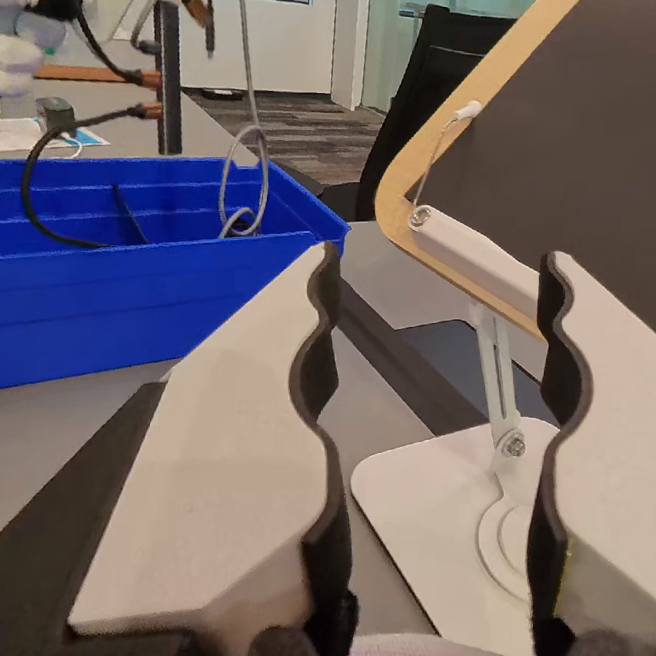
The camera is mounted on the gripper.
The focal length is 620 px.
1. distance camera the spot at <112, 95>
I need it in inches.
I'd estimate 63.8 in.
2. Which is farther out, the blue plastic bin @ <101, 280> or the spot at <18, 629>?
The blue plastic bin @ <101, 280> lies farther out.
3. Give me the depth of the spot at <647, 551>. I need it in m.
0.064 m from the camera.
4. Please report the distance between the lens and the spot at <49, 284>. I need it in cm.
I'd estimate 43.3 cm.
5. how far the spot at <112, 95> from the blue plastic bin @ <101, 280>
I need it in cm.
They're about 134.0 cm apart.
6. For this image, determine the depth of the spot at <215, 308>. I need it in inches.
Close to 19.4 in.
